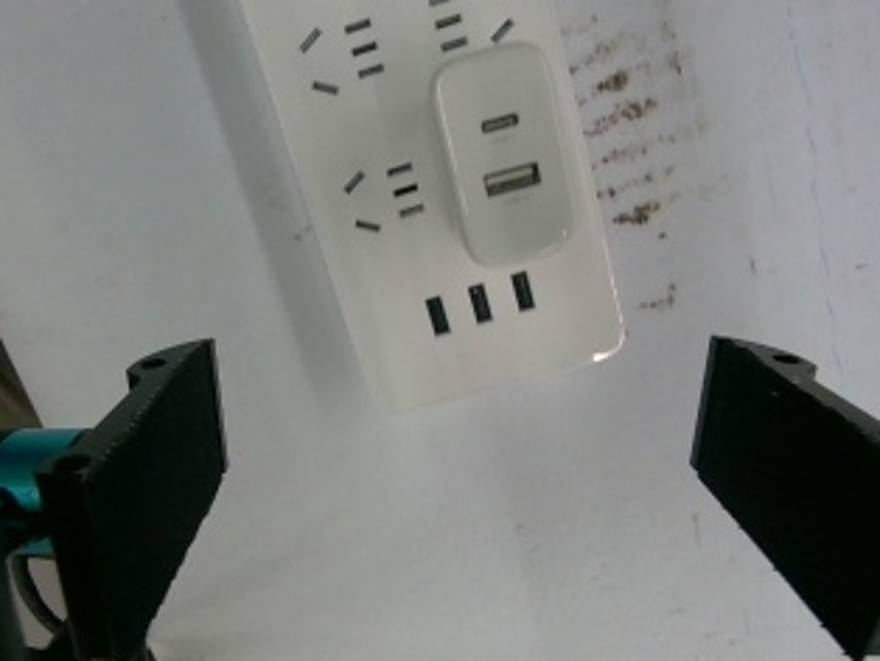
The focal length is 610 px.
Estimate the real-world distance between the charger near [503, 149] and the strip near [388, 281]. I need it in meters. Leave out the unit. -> 0.05
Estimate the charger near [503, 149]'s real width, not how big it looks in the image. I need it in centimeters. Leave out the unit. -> 3
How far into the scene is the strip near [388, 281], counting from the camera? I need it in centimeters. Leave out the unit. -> 19
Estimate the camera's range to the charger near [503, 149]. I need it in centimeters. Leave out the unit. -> 18
